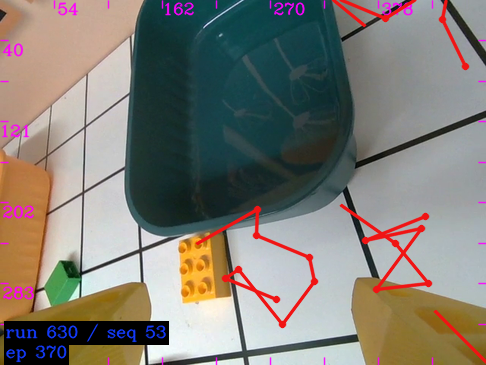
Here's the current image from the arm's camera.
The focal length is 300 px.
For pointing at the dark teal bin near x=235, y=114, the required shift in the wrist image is up.
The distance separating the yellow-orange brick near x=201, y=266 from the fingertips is 0.136 metres.
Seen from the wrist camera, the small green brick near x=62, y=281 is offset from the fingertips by 0.199 metres to the left.
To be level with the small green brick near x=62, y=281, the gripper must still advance 0.174 metres.
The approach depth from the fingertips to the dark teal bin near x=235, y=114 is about 0.196 metres.
